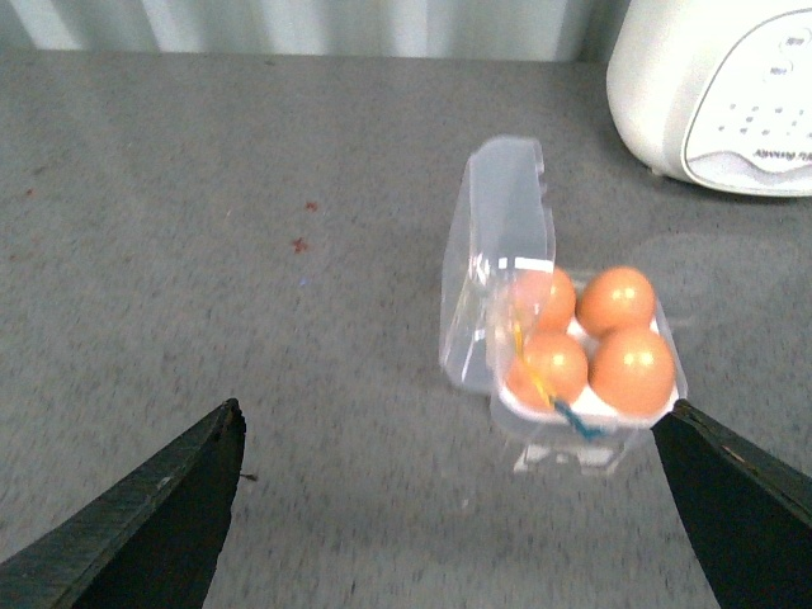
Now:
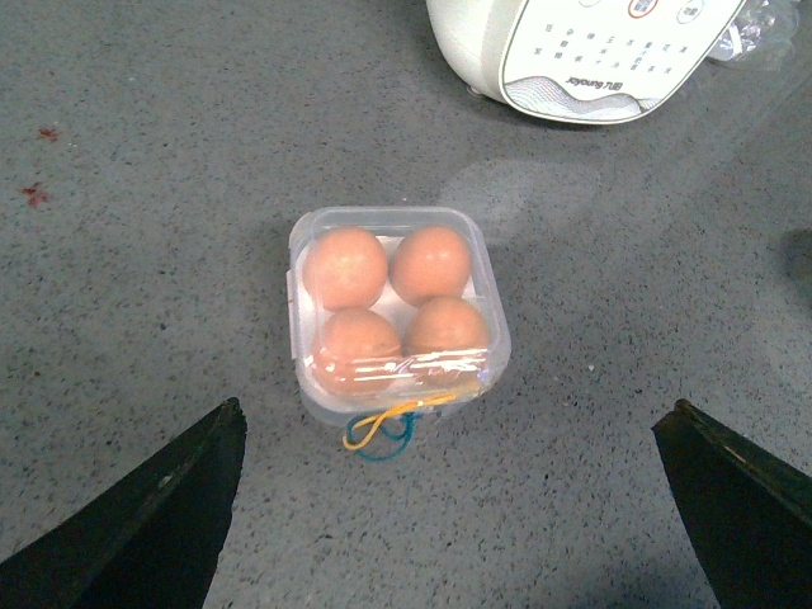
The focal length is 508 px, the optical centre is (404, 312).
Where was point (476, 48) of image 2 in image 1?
[657, 132]
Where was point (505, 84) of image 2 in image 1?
[688, 160]
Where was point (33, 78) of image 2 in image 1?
[304, 173]
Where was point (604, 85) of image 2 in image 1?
[797, 156]
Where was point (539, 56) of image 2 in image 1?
[723, 132]
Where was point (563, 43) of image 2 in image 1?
[749, 119]
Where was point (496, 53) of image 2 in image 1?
[678, 133]
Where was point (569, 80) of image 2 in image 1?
[756, 153]
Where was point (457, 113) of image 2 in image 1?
[638, 191]
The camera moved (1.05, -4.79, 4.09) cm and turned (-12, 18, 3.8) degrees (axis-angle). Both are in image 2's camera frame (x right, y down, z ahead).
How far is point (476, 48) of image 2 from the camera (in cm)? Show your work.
Match in image 1: (657, 132)
Lens distortion: small
Corrected for the turn = (657, 132) rotated by (12, -18, -3.8) degrees = (479, 14)
Disparity in y = 14 - 48 = -34 px
Pixels from centre = 14 - 312 = -298 px
Depth = (focal length · move down - pixels from centre · move ahead) / disparity = (508 · (-4.79) - (-298) · 4.09) / (-34) = (-2433.32 - (-1218.82)) / (-34) = -1214.5 / (-34) = 35.7 cm
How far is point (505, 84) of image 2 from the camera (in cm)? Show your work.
Match in image 1: (688, 160)
Lens distortion: small
Corrected for the turn = (688, 160) rotated by (12, -18, -3.8) degrees = (506, 46)
Disparity in y = 46 - 84 = -38 px
Pixels from centre = 46 - 312 = -266 px
Depth = (focal length · move down - pixels from centre · move ahead) / disparity = (508 · (-4.79) - (-266) · 4.09) / (-38) = (-2433.32 - (-1087.94)) / (-38) = -1345.38 / (-38) = 35.4 cm
